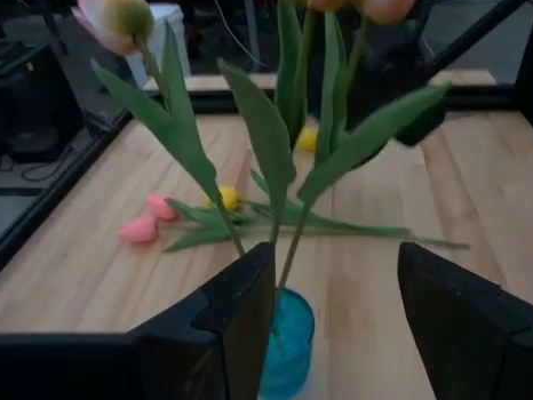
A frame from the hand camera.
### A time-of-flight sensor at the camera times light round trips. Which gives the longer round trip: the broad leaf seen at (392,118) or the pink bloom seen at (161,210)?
the pink bloom

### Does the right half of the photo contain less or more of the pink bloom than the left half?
less

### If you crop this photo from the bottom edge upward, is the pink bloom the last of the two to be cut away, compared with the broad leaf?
no

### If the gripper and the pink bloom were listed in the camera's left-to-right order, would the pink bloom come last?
no

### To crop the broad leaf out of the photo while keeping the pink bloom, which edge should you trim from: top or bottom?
top

